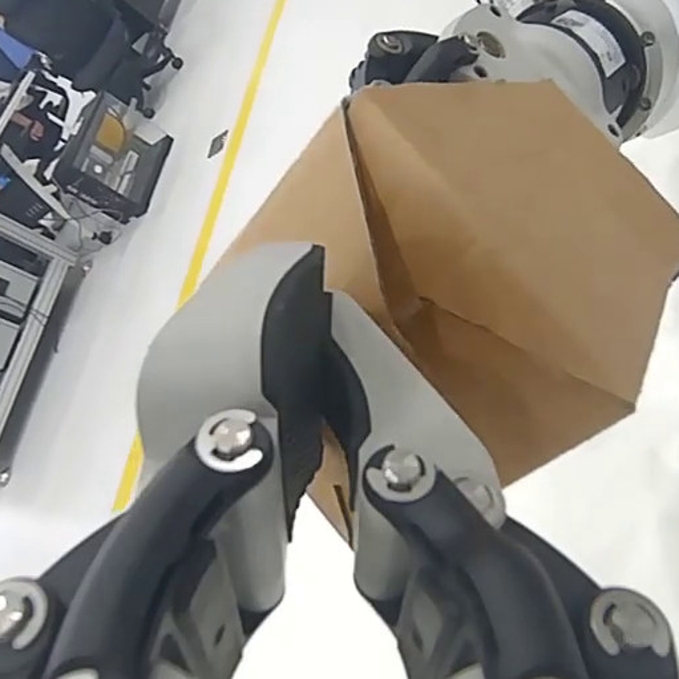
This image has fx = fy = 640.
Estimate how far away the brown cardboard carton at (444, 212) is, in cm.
13.3
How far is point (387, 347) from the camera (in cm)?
11.6
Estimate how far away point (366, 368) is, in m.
0.111
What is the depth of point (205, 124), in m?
3.026
